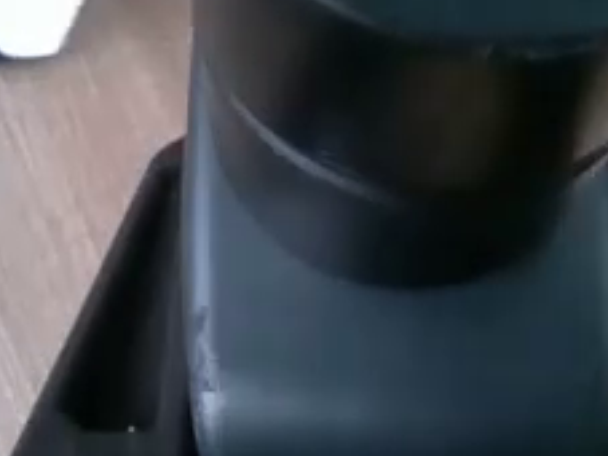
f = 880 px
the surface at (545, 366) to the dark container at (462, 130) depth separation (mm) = 24
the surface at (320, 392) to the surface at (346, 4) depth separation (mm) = 29
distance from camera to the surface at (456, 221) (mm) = 62
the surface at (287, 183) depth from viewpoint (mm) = 64
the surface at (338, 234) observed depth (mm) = 67
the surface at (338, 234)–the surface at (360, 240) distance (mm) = 2
